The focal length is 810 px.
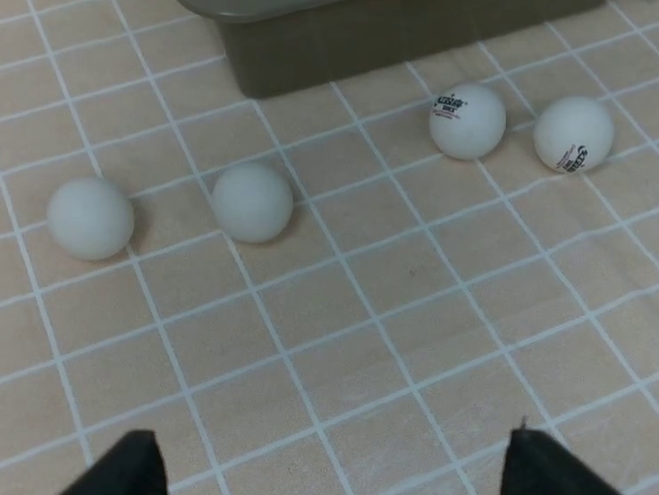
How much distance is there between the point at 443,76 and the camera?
47.3cm

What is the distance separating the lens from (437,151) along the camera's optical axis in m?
0.44

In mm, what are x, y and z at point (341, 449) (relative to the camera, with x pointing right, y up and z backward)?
(5, -87, -343)

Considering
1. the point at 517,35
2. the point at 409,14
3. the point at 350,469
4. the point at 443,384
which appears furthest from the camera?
the point at 517,35

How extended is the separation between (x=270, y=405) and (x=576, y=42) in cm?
29.6

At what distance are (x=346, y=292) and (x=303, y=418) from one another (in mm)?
68

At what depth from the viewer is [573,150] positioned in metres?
0.42

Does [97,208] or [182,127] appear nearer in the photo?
[97,208]

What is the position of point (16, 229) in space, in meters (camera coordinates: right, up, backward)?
(-0.156, 0.009, -0.402)

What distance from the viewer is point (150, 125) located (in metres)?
0.44

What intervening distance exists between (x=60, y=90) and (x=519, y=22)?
265 mm

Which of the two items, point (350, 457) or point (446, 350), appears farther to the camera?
point (446, 350)

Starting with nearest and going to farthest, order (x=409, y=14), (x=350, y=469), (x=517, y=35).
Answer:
(x=350, y=469) → (x=409, y=14) → (x=517, y=35)

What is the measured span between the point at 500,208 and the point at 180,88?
0.19 meters

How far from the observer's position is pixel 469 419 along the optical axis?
35.3cm

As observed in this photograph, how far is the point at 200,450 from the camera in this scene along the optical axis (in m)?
0.34

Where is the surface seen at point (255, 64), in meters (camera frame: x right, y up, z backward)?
(-0.038, 0.094, -0.418)

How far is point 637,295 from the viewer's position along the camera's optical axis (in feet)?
1.29

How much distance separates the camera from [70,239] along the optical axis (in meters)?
0.37

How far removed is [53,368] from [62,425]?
1.12 inches

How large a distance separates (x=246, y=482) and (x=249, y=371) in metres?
0.05

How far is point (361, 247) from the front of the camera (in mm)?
403

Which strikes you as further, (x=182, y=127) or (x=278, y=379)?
(x=182, y=127)
